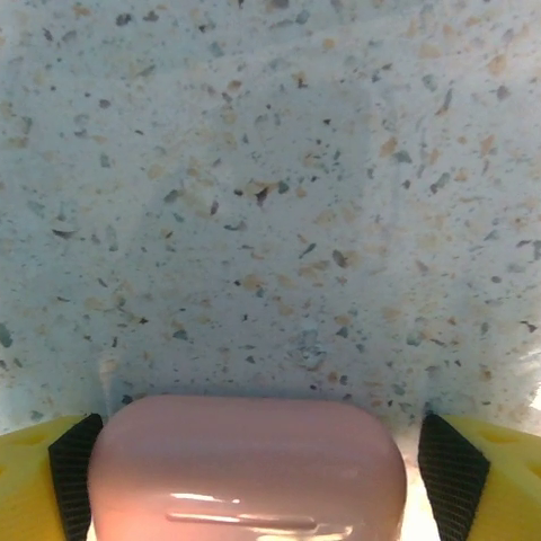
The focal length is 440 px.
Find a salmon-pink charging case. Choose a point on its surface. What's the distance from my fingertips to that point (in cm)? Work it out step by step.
Where the fingertips would meet: pixel (261, 439), depth ≈ 9.3 cm
Salmon-pink charging case: pixel (187, 468), depth ≈ 7.5 cm
Forward = object depth − fingertip depth = 7.5 − 9.3 = -1.8 cm
Right of the fingertips ≈ -1.3 cm
Down from the fingertips ≈ -0.2 cm
Total distance = √(forward² + right² + down²) = √((-1.8)² + (-1.3)² + (-0.2)²) = 2.2 cm
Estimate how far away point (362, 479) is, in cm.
7.5
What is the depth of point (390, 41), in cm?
7.3
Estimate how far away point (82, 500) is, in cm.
8.3
